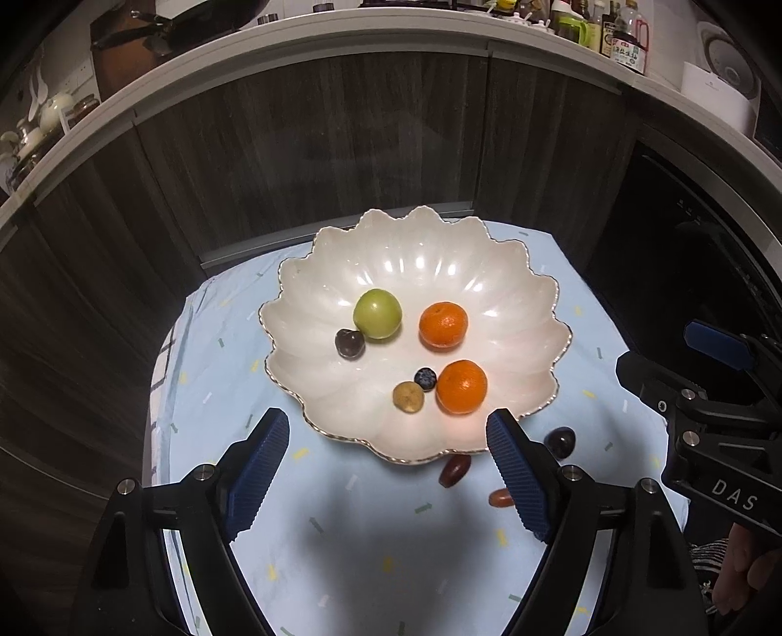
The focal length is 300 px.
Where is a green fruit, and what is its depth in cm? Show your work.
Position in the image: (379, 312)
Opposite edges: (360, 297), (395, 332)
Span in pixels = √((395 - 360)² + (332 - 297)²) = 49 px
Actual span ≈ 4.7 cm
Depth = focal length × actual span / span in pixels = 300 × 4.7 / 49 = 28.8 cm
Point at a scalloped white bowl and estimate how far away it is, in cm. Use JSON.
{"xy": [427, 259], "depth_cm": 35.3}
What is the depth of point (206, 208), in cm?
44.5
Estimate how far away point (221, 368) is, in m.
0.30
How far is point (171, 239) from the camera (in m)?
0.47
